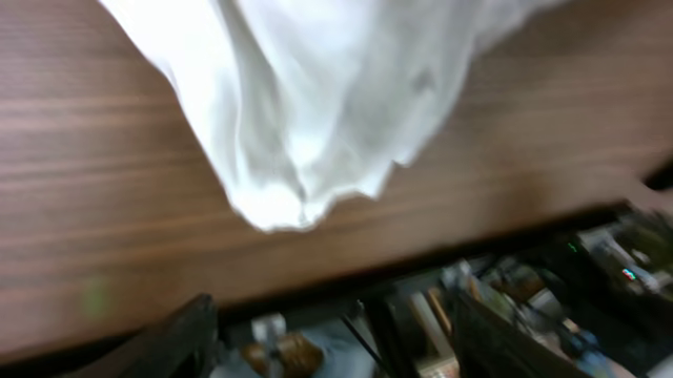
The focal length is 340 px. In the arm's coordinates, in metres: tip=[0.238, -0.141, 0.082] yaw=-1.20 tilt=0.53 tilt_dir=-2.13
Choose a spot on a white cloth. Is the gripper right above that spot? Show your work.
White cloth: at (317, 82)
Where the gripper would land: (265, 108)
Gap right in the image ~ 0.025 m
Gap up in the image ~ 0.009 m
Image right, in the arm's axes = (cos(yaw), sin(yaw)) = (cos(-1.20), sin(-1.20)) = (0.362, -0.932)
Image up, in the arm's axes = (-sin(yaw), cos(yaw)) = (0.932, 0.362)
Move = gap right * image right + gap up * image up = 0.025 * (0.362, -0.932) + 0.009 * (0.932, 0.362) = (0.017, -0.020) m
Goal = tip + move = (0.238, -0.141) + (0.017, -0.020) = (0.255, -0.161) m
Distance to move = sqrt(0.017**2 + (-0.020)**2) = 0.026 m
Lined up (within 0.02 m)? 0.026 >= 0.02, so no
